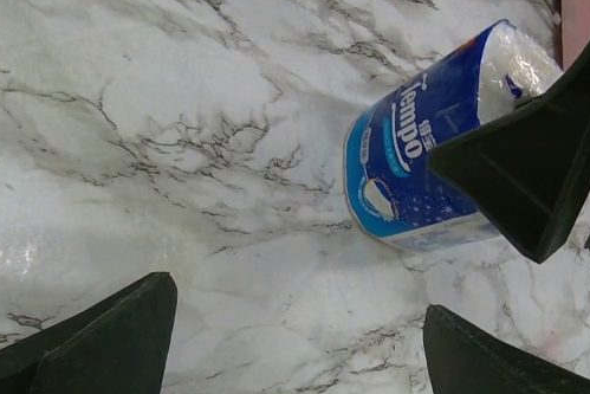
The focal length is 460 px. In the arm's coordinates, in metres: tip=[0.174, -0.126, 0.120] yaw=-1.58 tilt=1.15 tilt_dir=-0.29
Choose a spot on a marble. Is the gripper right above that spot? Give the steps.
Marble: pixel (137, 122)
Spot straight below the gripper: (186, 330)
Gap right in the picture: about -0.032 m
Gap up in the picture: about 0.108 m
Picture right, in the arm's axes = (cos(yaw), sin(yaw)) = (cos(-1.58), sin(-1.58)) = (-0.009, -1.000)
Picture up, in the arm's axes = (-sin(yaw), cos(yaw)) = (1.000, -0.009)
Move = gap right * picture right + gap up * picture up = -0.032 * (-0.009, -1.000) + 0.108 * (1.000, -0.009) = (0.108, 0.031) m
New position = tip + move = (0.174, -0.126) + (0.108, 0.031) = (0.282, -0.095) m
Length of the move = sqrt(0.108^2 + 0.031^2) = 0.112 m
Lined up (within 0.02 m)? 0.112 >= 0.02, so no
